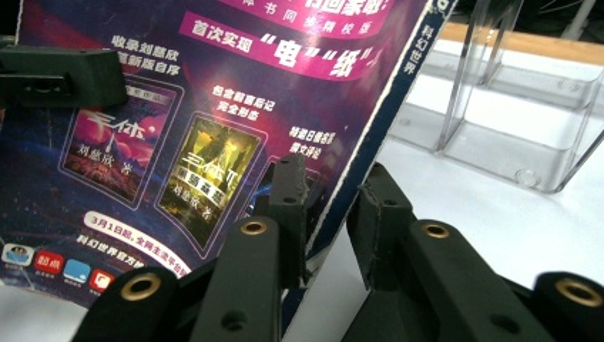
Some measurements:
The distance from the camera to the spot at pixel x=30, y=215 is 16.0 cm.
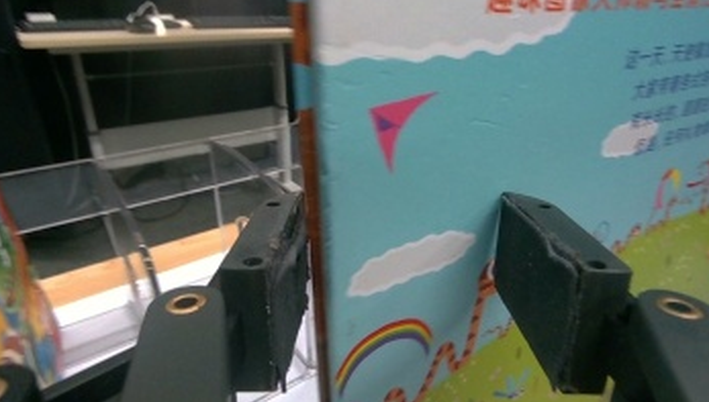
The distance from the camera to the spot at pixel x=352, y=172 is 7.5 cm.
